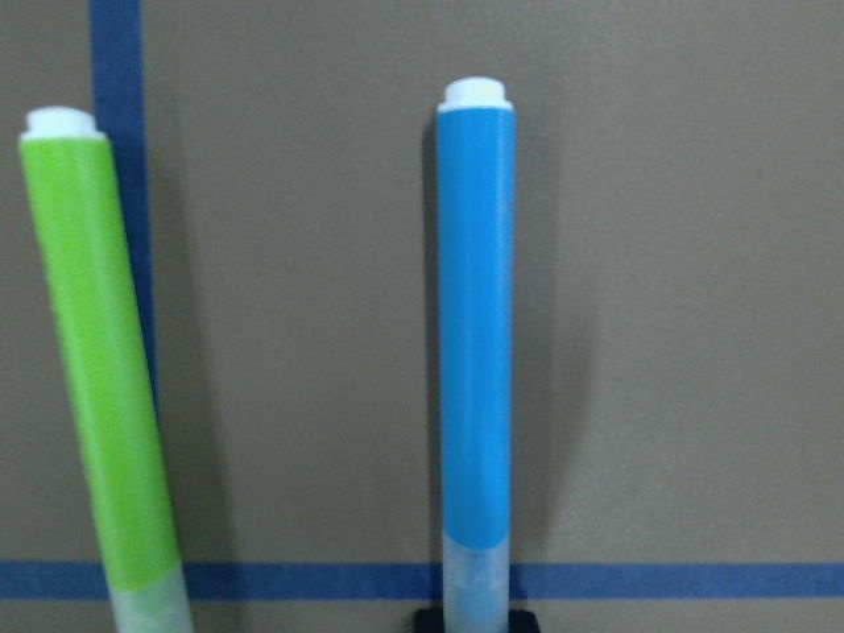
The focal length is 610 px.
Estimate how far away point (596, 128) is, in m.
0.133
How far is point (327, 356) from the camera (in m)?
0.138
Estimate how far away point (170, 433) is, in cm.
13.8
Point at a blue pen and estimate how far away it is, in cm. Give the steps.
Pixel: (476, 330)
Opposite edges: (439, 355), (511, 355)
Span in the image = 511 - 439 = 72 px
Actual span ≈ 1.5 cm
Distance = focal length × actual span / span in the image = 610 × 1.5 / 72 = 12.7 cm
